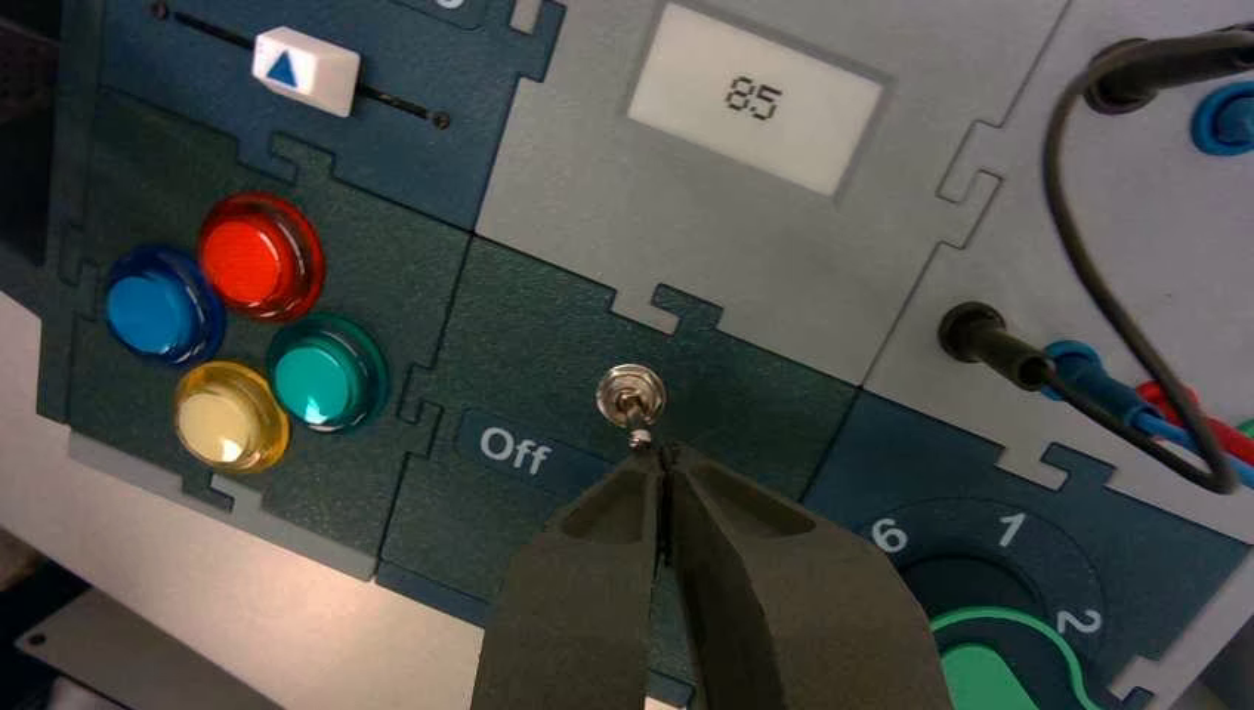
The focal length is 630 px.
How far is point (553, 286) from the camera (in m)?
0.15
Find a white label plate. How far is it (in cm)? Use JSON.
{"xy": [754, 99], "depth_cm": 13.5}
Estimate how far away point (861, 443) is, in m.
0.15
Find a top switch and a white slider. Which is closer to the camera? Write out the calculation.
Top switch: pixel (630, 397), depth ≈ 15.5 cm
White slider: pixel (306, 70), depth ≈ 13.0 cm
Depths: 13.0 < 15.5
Closer to the camera: white slider
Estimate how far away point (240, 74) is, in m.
0.15
